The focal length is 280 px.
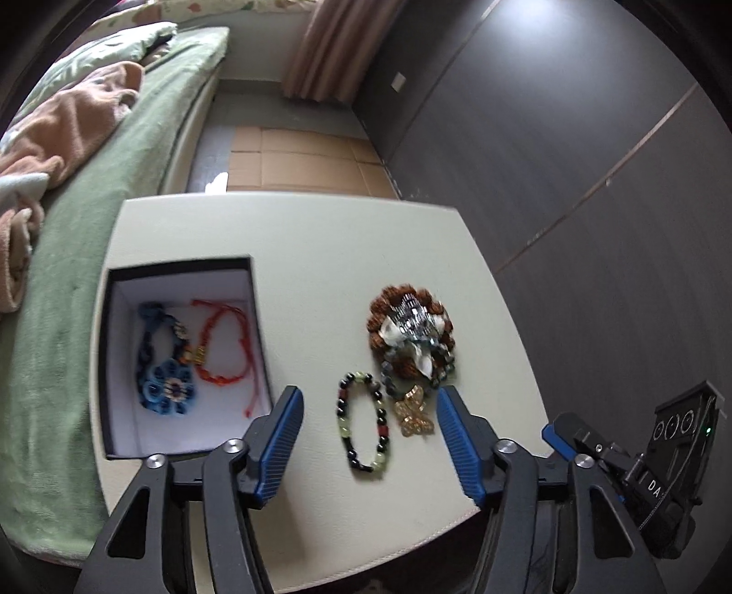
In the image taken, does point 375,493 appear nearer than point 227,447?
No

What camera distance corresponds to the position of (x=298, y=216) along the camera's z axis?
0.27 meters

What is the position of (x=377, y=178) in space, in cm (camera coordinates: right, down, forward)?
(3.9, -60.0, 110.9)

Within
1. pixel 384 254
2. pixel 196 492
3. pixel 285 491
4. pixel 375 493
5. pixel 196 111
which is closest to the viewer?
pixel 196 492

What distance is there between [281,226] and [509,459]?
263mm

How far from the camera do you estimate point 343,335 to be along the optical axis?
0.23m

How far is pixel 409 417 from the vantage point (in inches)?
8.65

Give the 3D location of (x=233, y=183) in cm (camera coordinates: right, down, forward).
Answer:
(-46.6, -46.2, 81.2)

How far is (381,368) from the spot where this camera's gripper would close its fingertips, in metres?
0.10

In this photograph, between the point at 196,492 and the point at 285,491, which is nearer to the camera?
the point at 196,492

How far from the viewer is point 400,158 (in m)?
1.05

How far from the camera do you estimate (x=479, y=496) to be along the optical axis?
6.3 cm

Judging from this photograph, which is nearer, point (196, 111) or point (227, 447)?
point (227, 447)

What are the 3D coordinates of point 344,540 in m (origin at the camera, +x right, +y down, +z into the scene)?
(-0.017, 0.160, 0.155)

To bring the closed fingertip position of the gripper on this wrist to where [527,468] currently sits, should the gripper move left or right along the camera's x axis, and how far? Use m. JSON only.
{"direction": "right", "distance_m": 0.046}

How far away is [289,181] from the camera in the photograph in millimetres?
911

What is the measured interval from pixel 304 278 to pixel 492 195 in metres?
0.69

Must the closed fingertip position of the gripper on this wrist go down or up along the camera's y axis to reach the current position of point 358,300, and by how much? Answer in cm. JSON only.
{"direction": "up", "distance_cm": 5.0}

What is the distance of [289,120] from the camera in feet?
3.62

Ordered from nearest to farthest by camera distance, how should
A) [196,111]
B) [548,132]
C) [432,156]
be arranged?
[548,132]
[196,111]
[432,156]

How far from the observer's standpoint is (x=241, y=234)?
9.28 inches

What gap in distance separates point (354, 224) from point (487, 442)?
0.867 ft

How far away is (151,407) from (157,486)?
12.0 centimetres

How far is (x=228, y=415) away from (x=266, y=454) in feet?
0.39

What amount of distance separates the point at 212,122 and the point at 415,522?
149.5 centimetres

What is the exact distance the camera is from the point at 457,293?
1.009 ft

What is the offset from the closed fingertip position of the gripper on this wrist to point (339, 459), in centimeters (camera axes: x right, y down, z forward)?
(-2.0, 6.8, 5.5)
